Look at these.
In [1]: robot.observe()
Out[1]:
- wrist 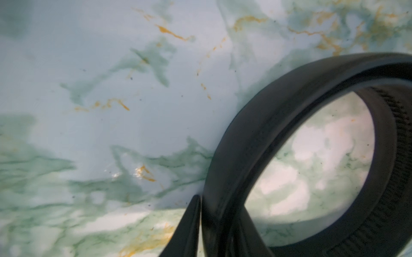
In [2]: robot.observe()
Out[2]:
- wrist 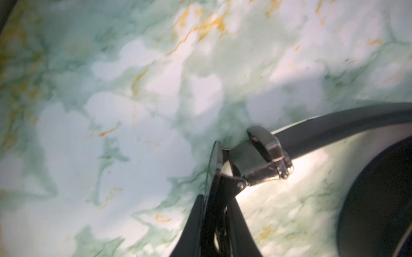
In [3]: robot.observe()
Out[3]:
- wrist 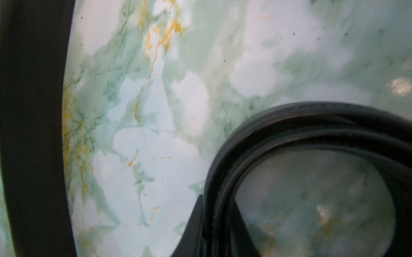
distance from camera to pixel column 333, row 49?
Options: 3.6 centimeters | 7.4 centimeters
7.4 centimeters
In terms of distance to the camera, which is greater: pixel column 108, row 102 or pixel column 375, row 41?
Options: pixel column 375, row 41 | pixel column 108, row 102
pixel column 108, row 102
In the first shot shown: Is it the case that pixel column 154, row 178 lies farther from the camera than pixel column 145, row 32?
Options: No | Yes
Yes
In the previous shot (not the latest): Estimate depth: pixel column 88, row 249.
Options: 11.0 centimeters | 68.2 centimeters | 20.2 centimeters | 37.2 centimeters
11.0 centimeters
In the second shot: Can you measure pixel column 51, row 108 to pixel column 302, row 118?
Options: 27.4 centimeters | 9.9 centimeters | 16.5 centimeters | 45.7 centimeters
16.5 centimeters
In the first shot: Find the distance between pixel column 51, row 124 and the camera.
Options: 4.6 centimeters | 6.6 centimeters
6.6 centimeters
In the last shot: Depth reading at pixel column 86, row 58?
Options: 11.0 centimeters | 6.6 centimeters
11.0 centimeters
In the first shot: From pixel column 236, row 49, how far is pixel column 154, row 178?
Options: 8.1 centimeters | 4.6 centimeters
8.1 centimeters
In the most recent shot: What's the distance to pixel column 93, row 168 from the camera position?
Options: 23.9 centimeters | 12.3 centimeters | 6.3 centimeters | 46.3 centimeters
12.3 centimeters
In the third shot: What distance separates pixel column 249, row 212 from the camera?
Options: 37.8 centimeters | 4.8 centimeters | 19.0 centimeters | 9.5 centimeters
9.5 centimeters
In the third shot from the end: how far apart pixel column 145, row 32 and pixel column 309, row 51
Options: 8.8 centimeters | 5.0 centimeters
8.8 centimeters
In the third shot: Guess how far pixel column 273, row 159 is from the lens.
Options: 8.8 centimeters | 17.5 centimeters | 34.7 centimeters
8.8 centimeters
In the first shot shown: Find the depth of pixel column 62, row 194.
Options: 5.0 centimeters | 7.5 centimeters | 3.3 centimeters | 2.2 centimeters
7.5 centimeters
